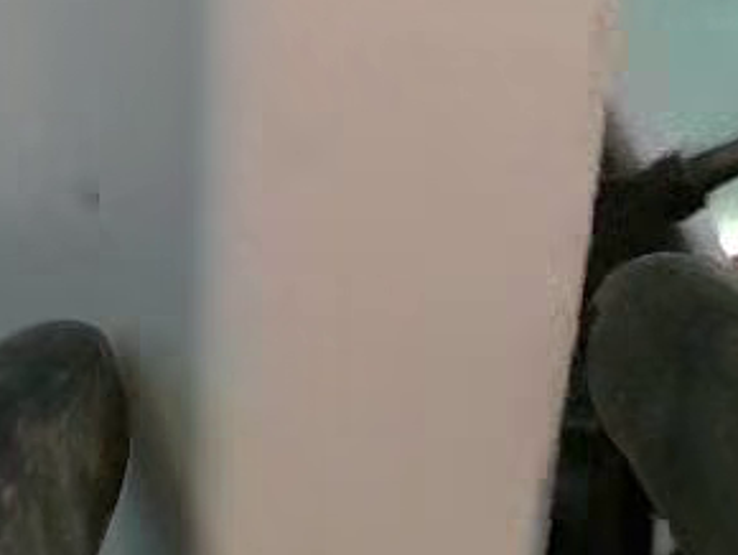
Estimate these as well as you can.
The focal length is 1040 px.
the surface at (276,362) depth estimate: 9 cm
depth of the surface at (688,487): 9 cm
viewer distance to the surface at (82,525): 8 cm
